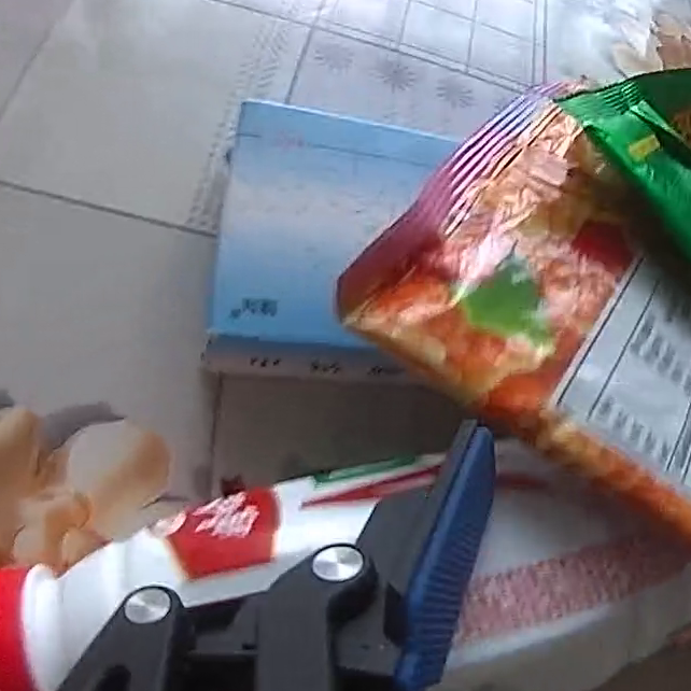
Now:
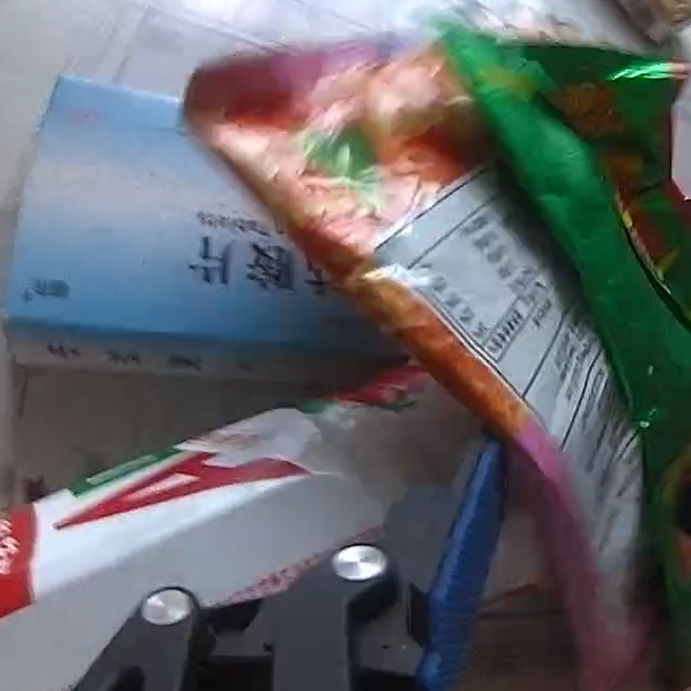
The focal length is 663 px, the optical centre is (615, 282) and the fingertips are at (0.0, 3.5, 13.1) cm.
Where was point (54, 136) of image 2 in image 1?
[250, 160]
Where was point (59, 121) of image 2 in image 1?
[255, 146]
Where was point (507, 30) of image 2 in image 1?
[653, 39]
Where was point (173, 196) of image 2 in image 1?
[379, 215]
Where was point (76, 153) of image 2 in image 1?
[277, 177]
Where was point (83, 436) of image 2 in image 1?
[281, 439]
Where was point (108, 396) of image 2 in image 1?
[305, 402]
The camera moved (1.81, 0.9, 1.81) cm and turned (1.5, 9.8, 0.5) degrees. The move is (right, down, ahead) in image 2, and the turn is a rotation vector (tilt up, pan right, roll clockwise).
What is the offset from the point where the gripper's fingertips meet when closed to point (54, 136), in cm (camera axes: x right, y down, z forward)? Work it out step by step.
Match in image 1: (250, 160)
Lens distortion: too large to triangulate
Depth: about 12.4 cm
Right of the camera: about -14.8 cm
Down from the camera: about -3.8 cm
From the fingertips = (right, down, depth) - fingertips = (-14.8, -3.8, 12.4) - (0.0, 3.5, 13.1) = (-14.8, -7.3, -0.7) cm
Between the fingers? no
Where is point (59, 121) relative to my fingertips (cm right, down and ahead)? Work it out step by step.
Match in image 1: (255, 146)
Lens distortion: too large to triangulate
Depth: about 12.6 cm
Right of the camera: about -14.8 cm
Down from the camera: about -4.3 cm
From the fingertips = (right, down, depth) - fingertips = (-14.8, -4.3, 12.6) - (0.0, 3.5, 13.1) = (-14.8, -7.8, -0.5) cm
Between the fingers? no
